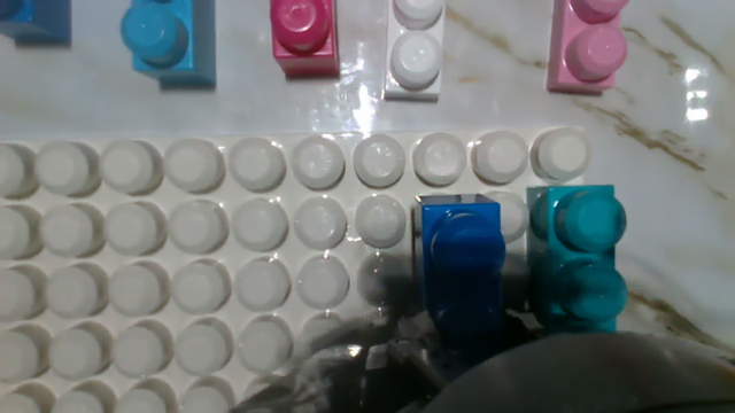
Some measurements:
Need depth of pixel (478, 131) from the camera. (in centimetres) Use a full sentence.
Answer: The depth of pixel (478, 131) is 29.4 centimeters.
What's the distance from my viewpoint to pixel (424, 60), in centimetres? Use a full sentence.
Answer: The estimated depth of pixel (424, 60) from the camera is 26.5 centimeters.
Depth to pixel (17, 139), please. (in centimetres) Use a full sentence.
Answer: The distance from the camera to pixel (17, 139) comes out to 29.6 centimeters.
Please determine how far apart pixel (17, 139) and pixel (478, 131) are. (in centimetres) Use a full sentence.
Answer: A straight line from pixel (17, 139) to pixel (478, 131) would be 26.1 centimeters long.
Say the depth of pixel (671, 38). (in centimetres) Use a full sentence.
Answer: The distance from the camera to pixel (671, 38) is 30.5 centimeters.
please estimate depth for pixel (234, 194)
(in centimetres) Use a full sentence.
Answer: The camera depth at pixel (234, 194) is 27.8 centimeters.
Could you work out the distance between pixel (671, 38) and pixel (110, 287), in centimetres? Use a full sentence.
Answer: distance from pixel (671, 38) to pixel (110, 287) is roughly 34.1 centimeters
